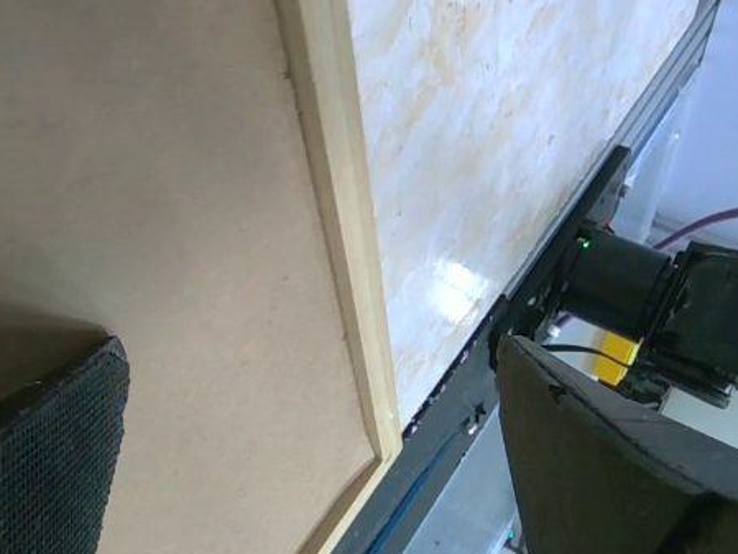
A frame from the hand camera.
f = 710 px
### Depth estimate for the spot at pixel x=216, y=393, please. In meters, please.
0.201

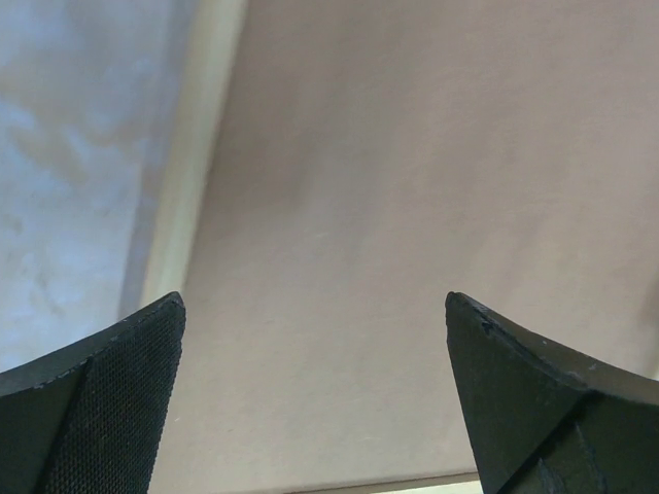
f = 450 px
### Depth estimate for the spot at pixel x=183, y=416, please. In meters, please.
0.219

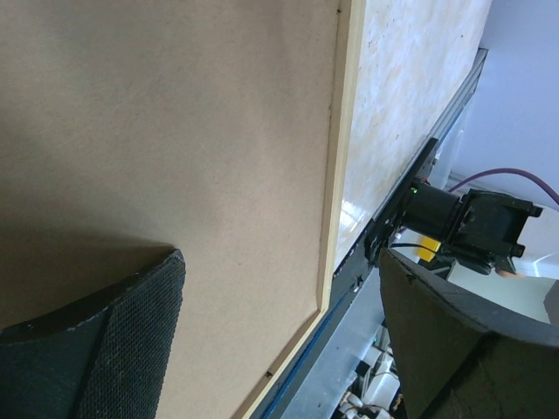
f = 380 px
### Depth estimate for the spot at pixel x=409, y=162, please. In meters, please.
0.466

